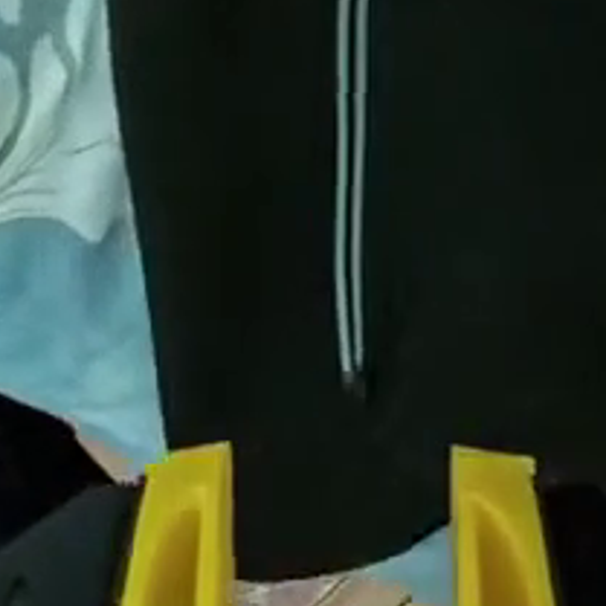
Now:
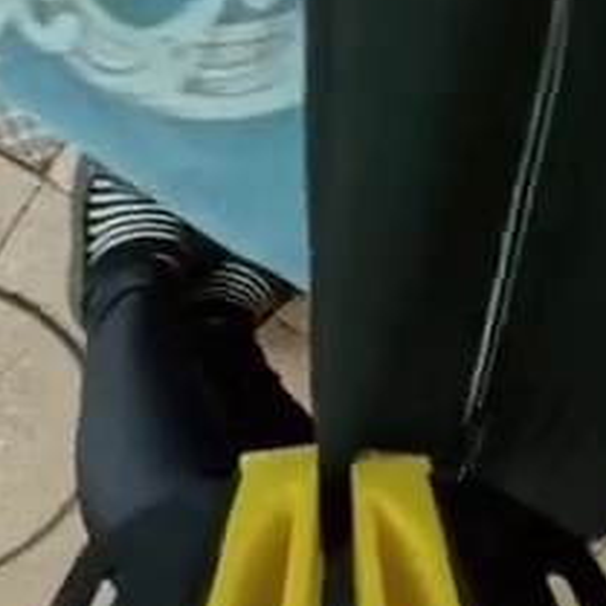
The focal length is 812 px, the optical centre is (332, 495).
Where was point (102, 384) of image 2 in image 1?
out of view
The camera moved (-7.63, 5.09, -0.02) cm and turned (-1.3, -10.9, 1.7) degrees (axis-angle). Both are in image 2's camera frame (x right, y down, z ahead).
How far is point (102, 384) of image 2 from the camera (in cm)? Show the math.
Same point in image 1: out of view, so can't triangulate
Depth ≈ 84.2 cm
